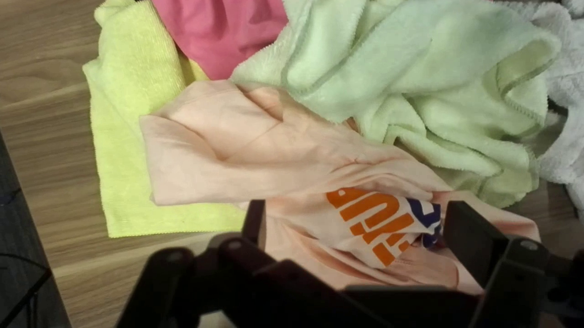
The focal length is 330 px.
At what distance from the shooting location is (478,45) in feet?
0.749

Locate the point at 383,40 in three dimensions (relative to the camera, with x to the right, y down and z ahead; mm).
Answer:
(57, -79, 211)

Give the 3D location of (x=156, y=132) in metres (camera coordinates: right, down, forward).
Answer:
(-0.099, -0.024, 0.242)

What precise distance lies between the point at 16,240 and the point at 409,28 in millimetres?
1392

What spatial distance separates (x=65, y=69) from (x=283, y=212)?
25.7 cm

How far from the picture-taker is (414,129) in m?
0.270

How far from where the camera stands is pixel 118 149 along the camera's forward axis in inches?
12.40

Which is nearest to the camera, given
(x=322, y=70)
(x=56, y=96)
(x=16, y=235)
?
(x=322, y=70)

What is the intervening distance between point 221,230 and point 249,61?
0.527 ft

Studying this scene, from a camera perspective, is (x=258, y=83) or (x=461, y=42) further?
(x=258, y=83)

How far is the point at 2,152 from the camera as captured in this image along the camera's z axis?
1.087 meters

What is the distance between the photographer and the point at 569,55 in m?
0.247

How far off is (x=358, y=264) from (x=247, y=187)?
0.354ft

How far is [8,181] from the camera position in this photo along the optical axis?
43.22 inches

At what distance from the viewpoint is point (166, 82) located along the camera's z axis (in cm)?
27.7

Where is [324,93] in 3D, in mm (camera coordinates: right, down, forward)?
(20, -47, 214)

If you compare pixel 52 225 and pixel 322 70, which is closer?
pixel 322 70

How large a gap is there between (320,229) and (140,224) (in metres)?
0.190

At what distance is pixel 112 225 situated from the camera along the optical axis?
320mm

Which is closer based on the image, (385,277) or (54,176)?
(385,277)

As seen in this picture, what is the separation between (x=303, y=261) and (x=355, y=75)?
16.2 cm

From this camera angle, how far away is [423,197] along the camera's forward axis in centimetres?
24.3

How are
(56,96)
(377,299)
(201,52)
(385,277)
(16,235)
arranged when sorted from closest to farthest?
(377,299) → (385,277) → (201,52) → (56,96) → (16,235)
